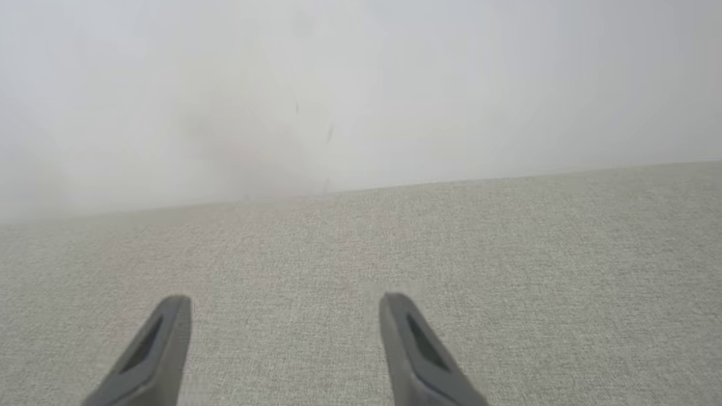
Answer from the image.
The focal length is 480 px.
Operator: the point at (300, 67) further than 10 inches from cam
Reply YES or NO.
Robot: YES
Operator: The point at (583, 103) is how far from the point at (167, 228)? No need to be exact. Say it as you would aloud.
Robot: sixteen inches
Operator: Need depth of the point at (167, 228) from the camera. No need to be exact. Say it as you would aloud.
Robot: fifteen inches
